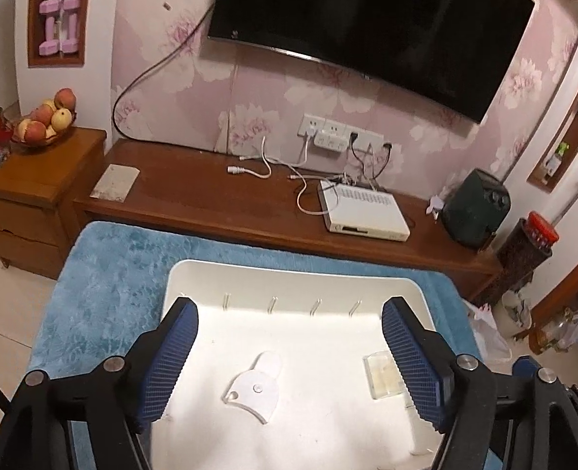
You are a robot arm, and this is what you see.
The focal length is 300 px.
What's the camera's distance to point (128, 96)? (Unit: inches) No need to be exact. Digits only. 36
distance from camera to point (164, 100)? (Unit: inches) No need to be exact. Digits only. 37
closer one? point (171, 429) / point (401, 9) point (171, 429)
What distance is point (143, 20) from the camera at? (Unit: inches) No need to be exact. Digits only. 28
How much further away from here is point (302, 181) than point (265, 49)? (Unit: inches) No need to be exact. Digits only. 11
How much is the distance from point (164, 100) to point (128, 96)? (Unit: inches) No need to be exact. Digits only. 6
